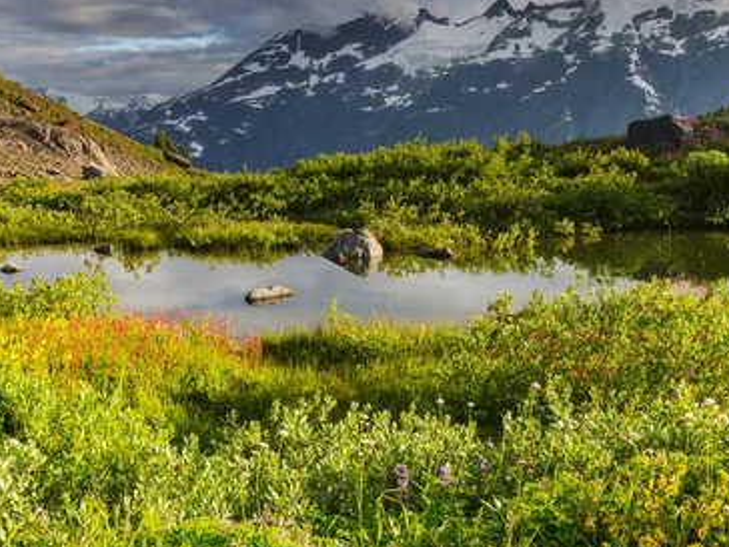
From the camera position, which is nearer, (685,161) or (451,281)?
(451,281)

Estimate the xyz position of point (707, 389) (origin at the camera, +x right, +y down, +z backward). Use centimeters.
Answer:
(467, 157, -976)

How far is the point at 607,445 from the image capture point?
6.49m

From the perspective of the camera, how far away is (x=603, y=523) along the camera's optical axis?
4.89 metres

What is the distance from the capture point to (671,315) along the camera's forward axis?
1126 centimetres

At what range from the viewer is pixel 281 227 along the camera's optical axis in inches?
1254

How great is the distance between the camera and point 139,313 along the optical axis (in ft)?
56.0

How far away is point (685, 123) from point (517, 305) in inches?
1391

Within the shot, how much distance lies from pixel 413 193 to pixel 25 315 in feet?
85.9

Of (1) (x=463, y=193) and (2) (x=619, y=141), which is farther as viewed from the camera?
(2) (x=619, y=141)

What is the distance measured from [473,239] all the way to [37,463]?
25186 millimetres

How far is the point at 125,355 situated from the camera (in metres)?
11.7

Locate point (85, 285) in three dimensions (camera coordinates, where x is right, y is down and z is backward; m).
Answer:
(-5.55, 0.26, -15.48)

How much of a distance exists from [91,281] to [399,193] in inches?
919

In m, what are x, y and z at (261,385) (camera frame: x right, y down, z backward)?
(-1.60, 1.76, -11.77)

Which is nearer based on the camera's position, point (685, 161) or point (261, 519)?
point (261, 519)

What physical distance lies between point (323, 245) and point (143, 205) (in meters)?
12.6

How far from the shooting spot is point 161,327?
44.5 ft

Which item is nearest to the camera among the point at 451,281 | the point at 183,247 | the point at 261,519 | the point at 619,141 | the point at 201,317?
the point at 261,519

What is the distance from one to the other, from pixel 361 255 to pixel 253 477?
19.8 meters

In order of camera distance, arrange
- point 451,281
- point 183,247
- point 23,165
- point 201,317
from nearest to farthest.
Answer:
point 201,317 → point 451,281 → point 183,247 → point 23,165

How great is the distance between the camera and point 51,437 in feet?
23.6

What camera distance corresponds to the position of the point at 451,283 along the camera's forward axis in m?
22.2
